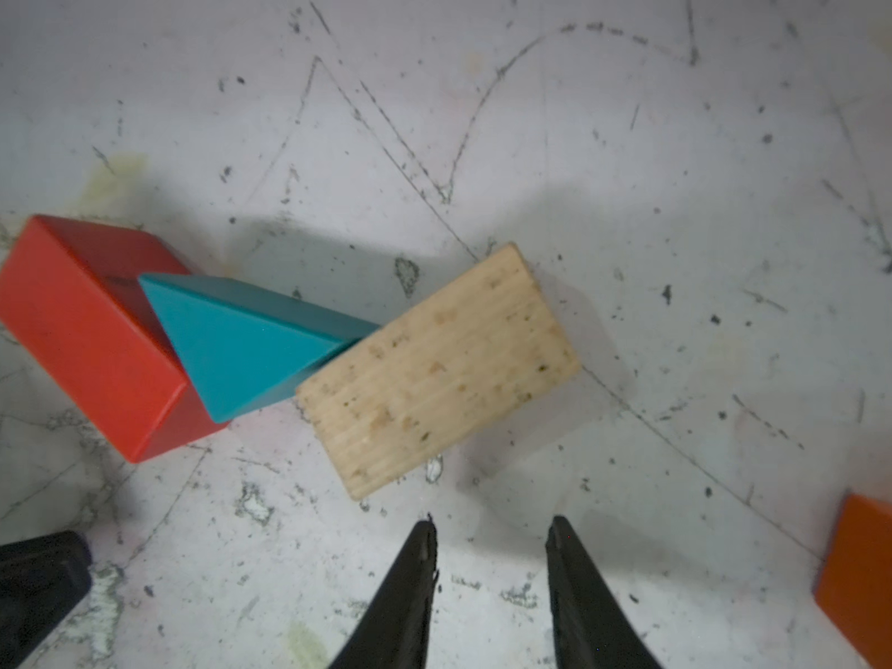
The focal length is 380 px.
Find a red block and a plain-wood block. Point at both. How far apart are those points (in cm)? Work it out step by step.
Red block: pixel (66, 298), depth ≈ 9.5 cm
Plain-wood block: pixel (475, 352), depth ≈ 8.0 cm
Offset in the image plane ≈ 10.5 cm
Depth offset = 9.5 − 8.0 = 1.5 cm
Distance = √(offset in the image plane² + depth offset²) = √(10.5² + 1.5²) = 10.6 cm
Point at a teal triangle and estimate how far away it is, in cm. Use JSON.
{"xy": [252, 340], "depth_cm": 8.8}
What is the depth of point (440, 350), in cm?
8.1
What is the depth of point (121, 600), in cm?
13.6
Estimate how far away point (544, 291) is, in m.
0.106
